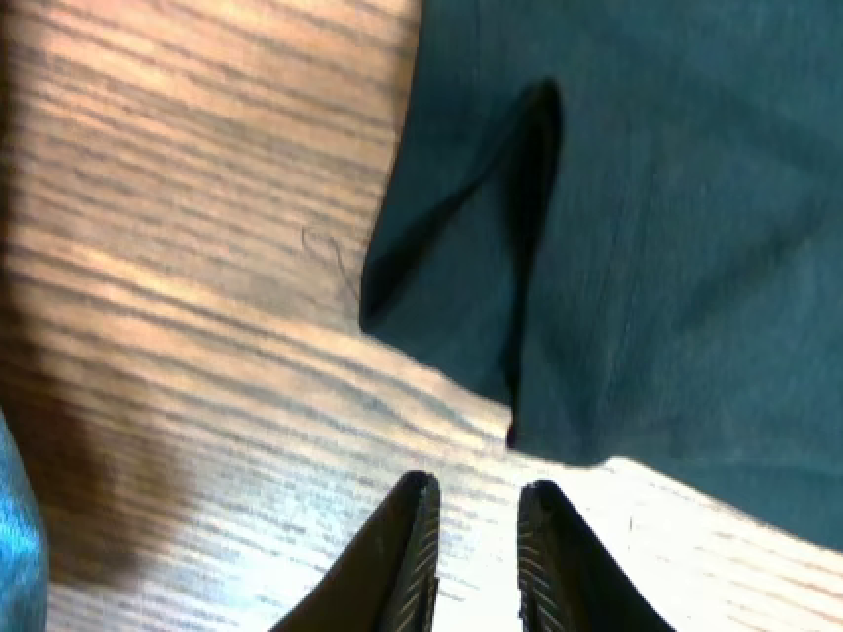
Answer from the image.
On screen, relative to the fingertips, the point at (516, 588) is lower.
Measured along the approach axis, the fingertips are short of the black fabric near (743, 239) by 7.2 centimeters.
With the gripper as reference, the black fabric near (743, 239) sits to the right.
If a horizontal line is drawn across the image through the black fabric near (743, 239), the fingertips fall below it.
